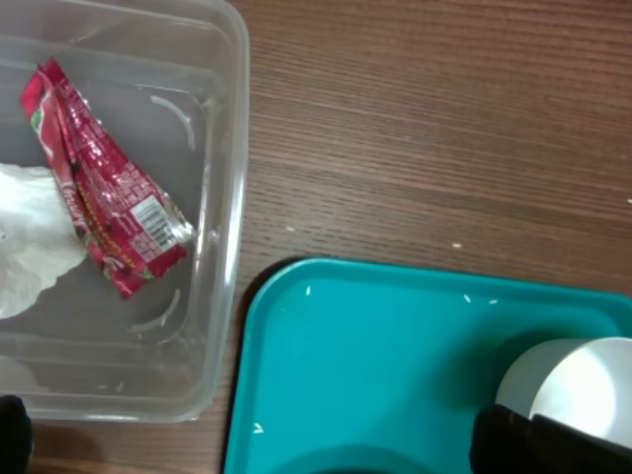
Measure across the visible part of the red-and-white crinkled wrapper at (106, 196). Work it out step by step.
True span ≈ 13.2 cm
Opposite edges: (26, 90), (164, 272)
Apparent span = √((164 − 26)² + (272 − 90)²) = 228 px
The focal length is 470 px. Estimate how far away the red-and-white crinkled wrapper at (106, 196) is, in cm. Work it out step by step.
Depth = focal length × true span / apparent span = 470 × 13.2 / 228 = 27.2 cm
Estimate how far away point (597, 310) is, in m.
0.335
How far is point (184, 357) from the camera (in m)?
0.304
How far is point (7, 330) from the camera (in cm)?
28.8
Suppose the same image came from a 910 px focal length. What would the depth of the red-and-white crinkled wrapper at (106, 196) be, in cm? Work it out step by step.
Depth = focal length × true span / apparent span = 910 × 13.2 / 228 = 52.7 cm
